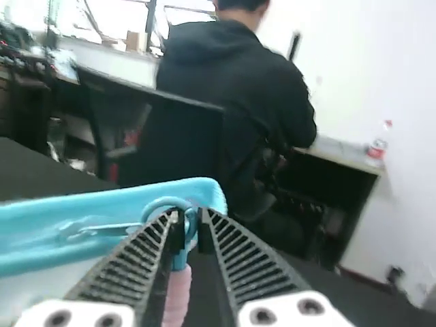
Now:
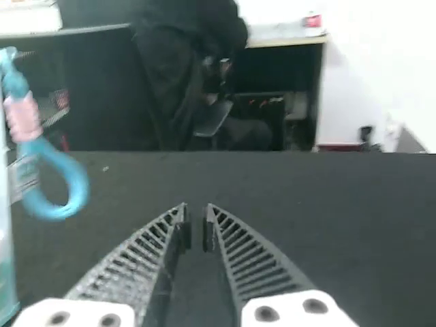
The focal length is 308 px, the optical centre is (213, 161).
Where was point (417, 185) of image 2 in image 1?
out of view
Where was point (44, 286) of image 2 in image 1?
hidden
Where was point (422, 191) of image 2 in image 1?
out of view
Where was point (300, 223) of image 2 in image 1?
out of view
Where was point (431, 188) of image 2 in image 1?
out of view
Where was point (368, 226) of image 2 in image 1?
out of view
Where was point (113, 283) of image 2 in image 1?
on the gripper
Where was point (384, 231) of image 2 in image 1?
out of view
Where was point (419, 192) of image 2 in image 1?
out of view
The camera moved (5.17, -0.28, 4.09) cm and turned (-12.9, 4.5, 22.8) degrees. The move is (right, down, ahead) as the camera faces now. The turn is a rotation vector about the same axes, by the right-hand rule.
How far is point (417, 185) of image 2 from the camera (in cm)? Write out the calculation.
Same point in image 1: out of view, so can't triangulate
Depth by eye ~ 31.9 cm
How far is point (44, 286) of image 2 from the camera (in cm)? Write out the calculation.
Same point in image 1: hidden, so can't triangulate
Depth by eye ~ 27.1 cm
